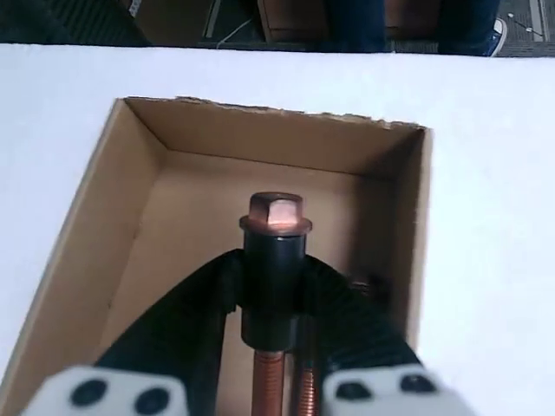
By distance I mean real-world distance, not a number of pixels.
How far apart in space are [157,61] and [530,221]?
0.861 feet

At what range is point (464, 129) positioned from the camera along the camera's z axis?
232 mm

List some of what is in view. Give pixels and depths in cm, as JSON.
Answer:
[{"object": "sleeved bolt", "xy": [275, 221], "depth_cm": 12.2}]

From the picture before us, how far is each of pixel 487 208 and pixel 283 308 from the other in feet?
0.470

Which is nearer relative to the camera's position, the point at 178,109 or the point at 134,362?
the point at 134,362

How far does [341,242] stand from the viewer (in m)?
0.214

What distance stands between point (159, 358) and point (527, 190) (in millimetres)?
209

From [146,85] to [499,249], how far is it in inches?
9.76

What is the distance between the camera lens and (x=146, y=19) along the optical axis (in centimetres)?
113.5

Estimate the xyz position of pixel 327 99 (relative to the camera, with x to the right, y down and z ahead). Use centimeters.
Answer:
(2.8, -7.1, 25.3)

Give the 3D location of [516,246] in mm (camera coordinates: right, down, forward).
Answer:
(119, 20, 202)

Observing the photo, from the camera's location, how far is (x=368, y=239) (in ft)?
0.698

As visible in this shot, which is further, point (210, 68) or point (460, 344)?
point (210, 68)

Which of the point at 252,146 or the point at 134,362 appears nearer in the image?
the point at 134,362

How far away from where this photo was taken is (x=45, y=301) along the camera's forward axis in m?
0.181

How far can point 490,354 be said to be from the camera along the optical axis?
184 mm

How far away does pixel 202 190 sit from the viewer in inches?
9.36

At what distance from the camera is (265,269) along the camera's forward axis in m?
0.123
